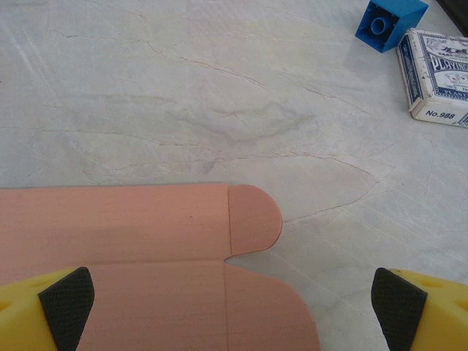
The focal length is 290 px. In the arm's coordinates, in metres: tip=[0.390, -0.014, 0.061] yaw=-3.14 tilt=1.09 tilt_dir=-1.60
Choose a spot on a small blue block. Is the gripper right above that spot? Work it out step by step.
Small blue block: pixel (387, 22)
Going straight down, the gripper lands at: (225, 313)
Offset right in the picture ≈ 0.131 m
Offset up in the picture ≈ 0.215 m
Picture right, in the arm's axes = (cos(yaw), sin(yaw)) = (cos(-3.14), sin(-3.14)) = (-1.000, -0.002)
Picture up, in the arm's axes = (-sin(yaw), cos(yaw)) = (0.002, -1.000)
Move = offset right × picture right + offset up × picture up = 0.131 × (-1.000, -0.002) + 0.215 × (0.002, -1.000) = (-0.131, -0.215) m
New position = tip + move = (0.390, -0.014) + (-0.131, -0.215) = (0.259, -0.229) m
Distance to move = √((-0.131)² + (-0.215)²) = 0.252 m
Lined up (within 0.02 m)? 0.252 ≥ 0.02, so no
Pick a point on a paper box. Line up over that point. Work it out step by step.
Paper box: pixel (131, 219)
Going straight down, the gripper lands at: (225, 313)
Offset right in the picture ≈ -0.049 m
Offset up in the picture ≈ 0.044 m
Picture right, in the arm's axes = (cos(yaw), sin(yaw)) = (cos(-3.14), sin(-3.14)) = (-1.000, -0.002)
Picture up, in the arm's axes = (-sin(yaw), cos(yaw)) = (0.002, -1.000)
Move = offset right × picture right + offset up × picture up = -0.049 × (-1.000, -0.002) + 0.044 × (0.002, -1.000) = (0.049, -0.044) m
New position = tip + move = (0.390, -0.014) + (0.049, -0.044) = (0.439, -0.058) m
Distance to move = √(0.049² + (-0.044)²) = 0.066 m
Already lined up (within 0.02 m)? 0.066 ≥ 0.02, so no
